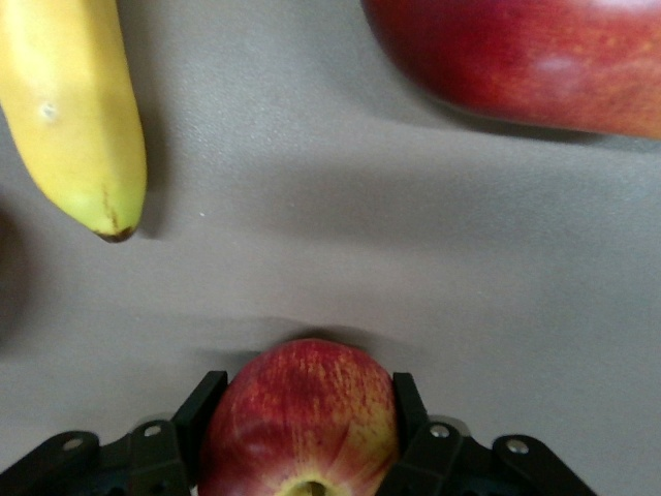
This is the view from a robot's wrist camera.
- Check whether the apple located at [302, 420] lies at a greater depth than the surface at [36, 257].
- no
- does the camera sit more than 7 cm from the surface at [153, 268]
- yes
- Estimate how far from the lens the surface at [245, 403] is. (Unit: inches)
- 4.8 in
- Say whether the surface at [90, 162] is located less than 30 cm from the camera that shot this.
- yes
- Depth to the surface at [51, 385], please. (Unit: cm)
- 17.6 cm
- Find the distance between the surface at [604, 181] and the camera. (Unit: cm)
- 15.2 cm
